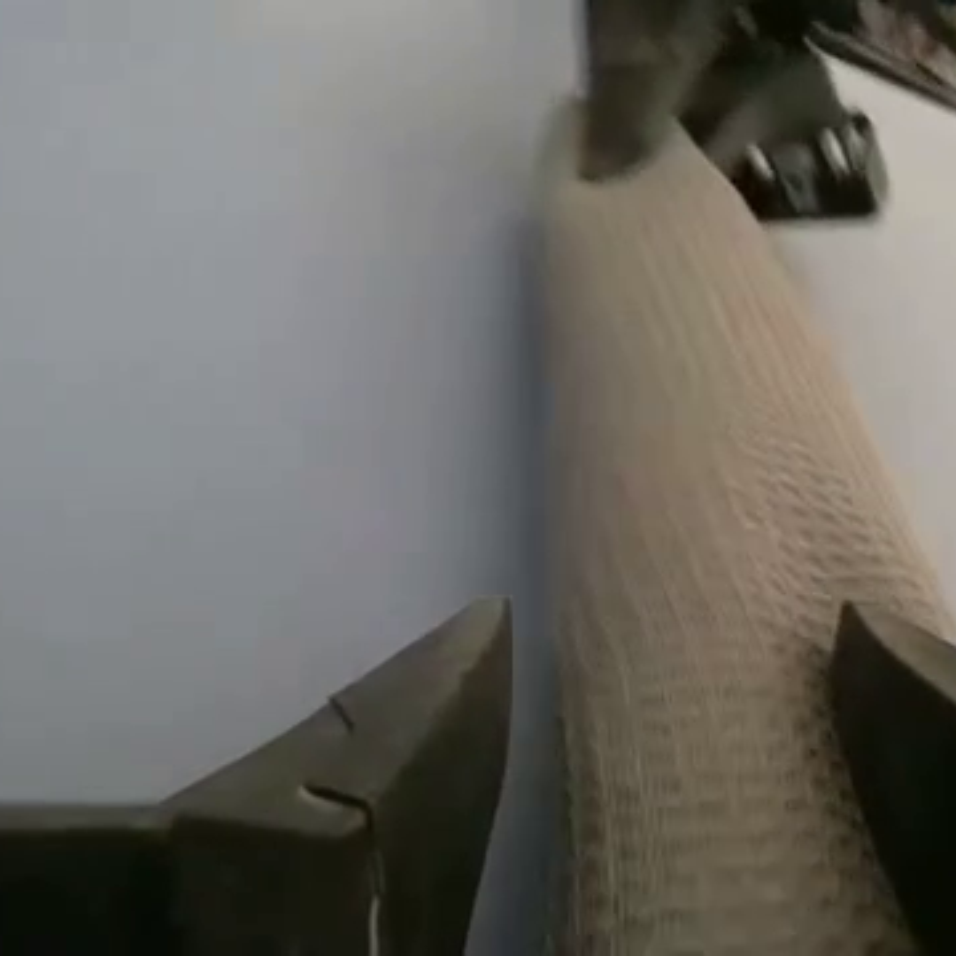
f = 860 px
(1) Current distance from fingertips to the roll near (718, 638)? Reply in plain English.
Solution: 0.2 inches, roughly.
